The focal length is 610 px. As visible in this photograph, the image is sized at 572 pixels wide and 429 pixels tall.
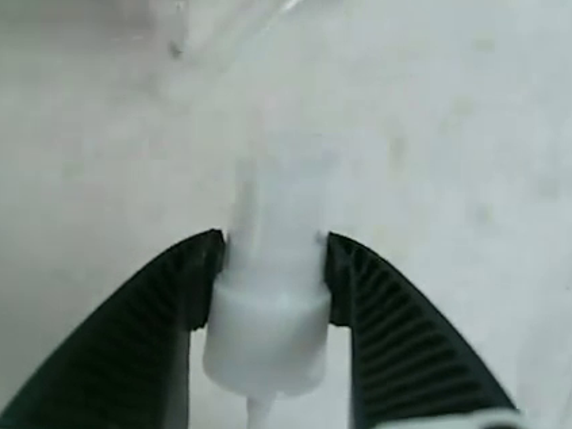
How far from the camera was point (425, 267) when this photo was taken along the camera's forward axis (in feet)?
0.781

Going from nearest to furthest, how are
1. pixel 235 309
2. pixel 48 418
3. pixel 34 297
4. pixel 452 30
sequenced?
pixel 48 418 → pixel 235 309 → pixel 452 30 → pixel 34 297

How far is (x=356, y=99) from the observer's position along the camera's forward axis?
0.218 meters

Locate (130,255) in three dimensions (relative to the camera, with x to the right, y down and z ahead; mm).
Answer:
(-61, 16, 246)

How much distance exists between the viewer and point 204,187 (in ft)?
0.768

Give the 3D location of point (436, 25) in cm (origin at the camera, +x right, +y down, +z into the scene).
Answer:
(5.2, -6.6, 20.7)

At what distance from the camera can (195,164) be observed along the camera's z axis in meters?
0.231

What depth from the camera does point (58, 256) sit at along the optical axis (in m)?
0.248

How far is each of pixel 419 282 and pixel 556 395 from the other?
78mm

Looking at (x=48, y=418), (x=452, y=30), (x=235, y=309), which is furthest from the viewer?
(x=452, y=30)

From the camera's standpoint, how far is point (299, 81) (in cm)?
21.7

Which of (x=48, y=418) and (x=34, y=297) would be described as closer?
(x=48, y=418)

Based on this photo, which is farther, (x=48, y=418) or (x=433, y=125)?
(x=433, y=125)

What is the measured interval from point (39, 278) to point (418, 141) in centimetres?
16.0

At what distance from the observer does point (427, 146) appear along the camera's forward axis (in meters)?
0.222

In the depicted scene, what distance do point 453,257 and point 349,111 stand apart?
0.232 feet

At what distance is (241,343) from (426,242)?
131 mm

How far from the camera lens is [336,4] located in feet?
0.679

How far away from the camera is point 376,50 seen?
212mm

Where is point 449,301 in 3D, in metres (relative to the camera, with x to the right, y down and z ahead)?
(0.065, 0.034, 0.242)

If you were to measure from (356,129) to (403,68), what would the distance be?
0.028 m

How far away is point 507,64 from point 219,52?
0.336ft

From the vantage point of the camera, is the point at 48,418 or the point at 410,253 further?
the point at 410,253
